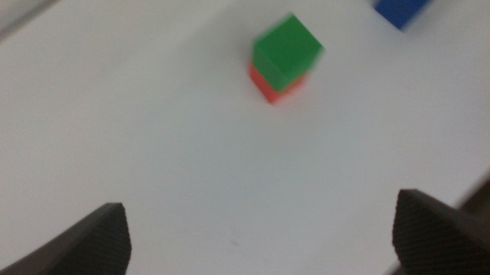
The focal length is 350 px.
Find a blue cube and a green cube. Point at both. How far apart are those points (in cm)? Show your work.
Blue cube: pixel (399, 11), depth ≈ 44.0 cm
Green cube: pixel (288, 49), depth ≈ 34.7 cm
Difference in the image plane ≈ 16.8 cm
Depth difference = 44.0 − 34.7 = 9.3 cm
Straight-line distance = √(difference in the image plane² + depth difference²) = √(16.8² + 9.3²) = 19.2 cm
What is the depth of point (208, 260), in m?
0.39
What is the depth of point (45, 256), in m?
0.09
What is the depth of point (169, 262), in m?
0.39
